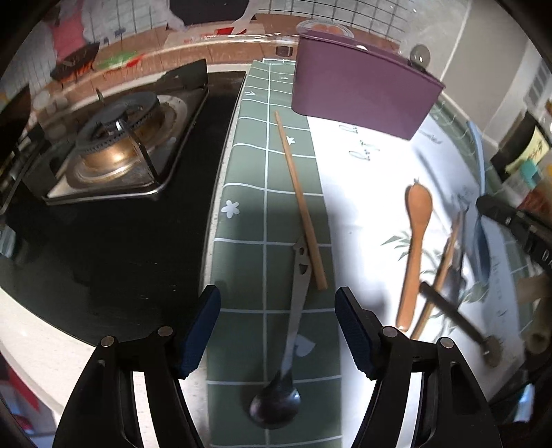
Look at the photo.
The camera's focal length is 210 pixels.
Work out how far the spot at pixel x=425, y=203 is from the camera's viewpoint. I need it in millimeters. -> 174 millimeters
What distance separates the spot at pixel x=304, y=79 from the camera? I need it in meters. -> 0.190 meters
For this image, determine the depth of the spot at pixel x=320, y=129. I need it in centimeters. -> 22.5 centimeters
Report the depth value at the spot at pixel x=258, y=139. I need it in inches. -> 7.8 inches
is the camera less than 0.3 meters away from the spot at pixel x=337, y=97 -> yes
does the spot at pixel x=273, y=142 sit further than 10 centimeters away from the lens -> yes
